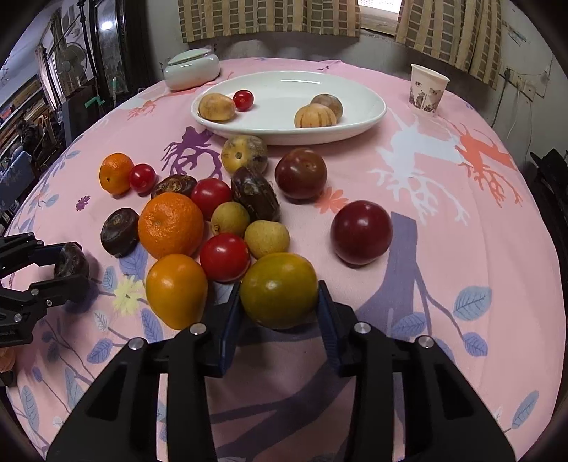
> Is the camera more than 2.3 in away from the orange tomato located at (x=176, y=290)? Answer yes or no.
Yes
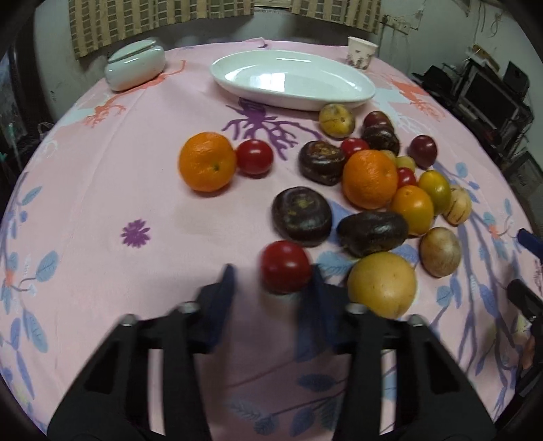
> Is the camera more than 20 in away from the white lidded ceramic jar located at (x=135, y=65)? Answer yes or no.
No
